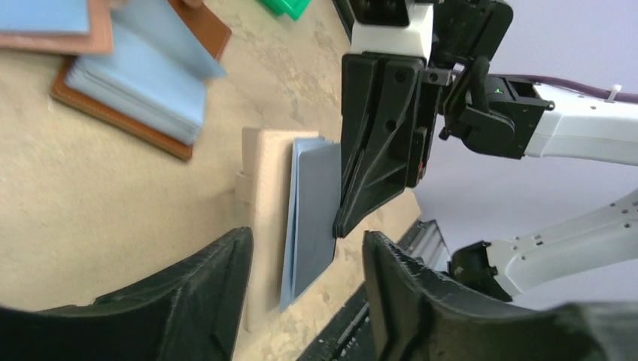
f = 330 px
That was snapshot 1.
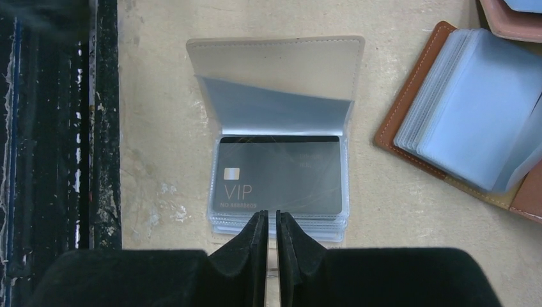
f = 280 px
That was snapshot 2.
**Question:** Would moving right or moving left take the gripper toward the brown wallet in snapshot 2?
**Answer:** right

